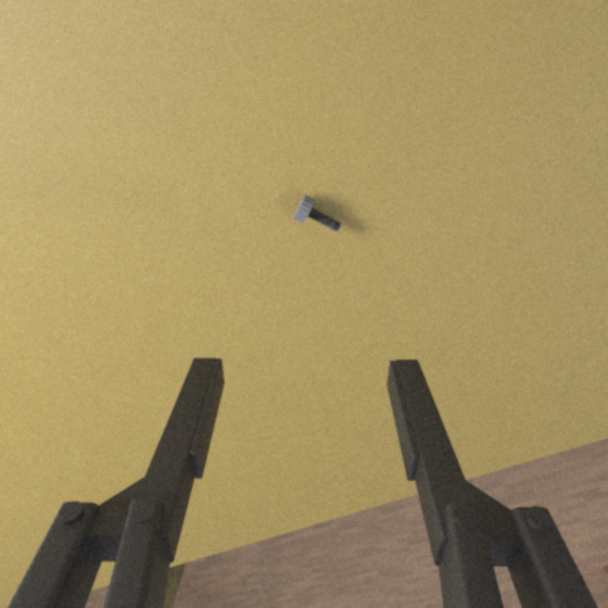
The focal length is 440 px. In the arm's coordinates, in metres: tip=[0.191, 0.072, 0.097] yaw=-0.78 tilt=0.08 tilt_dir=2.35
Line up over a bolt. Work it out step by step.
Bolt: at (314, 214)
Going straight down, the gripper lands at: (326, 220)
Offset right in the picture ≈ -0.006 m
Offset up in the picture ≈ 0.006 m
Picture right, in the arm's axes = (cos(yaw), sin(yaw)) = (cos(-0.78), sin(-0.78)) = (0.711, -0.703)
Picture up, in the arm's axes = (-sin(yaw), cos(yaw)) = (0.703, 0.711)
Move = offset right × picture right + offset up × picture up = -0.006 × (0.711, -0.703) + 0.006 × (0.703, 0.711) = (0.000, 0.008) m
New position = tip + move = (0.191, 0.072) + (0.000, 0.008) = (0.191, 0.080) m
Distance to move = √(0.000² + 0.008²) = 0.008 m
Lined up to begin with (within 0.02 m)? 0.008 < 0.02, so yes
